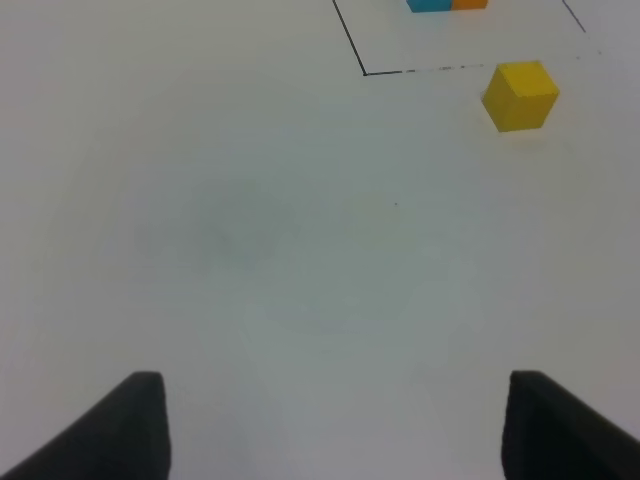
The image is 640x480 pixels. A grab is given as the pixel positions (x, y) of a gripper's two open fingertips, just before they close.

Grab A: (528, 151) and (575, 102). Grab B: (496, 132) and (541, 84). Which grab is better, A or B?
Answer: B

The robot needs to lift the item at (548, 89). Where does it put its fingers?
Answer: [[490, 116], [551, 114]]

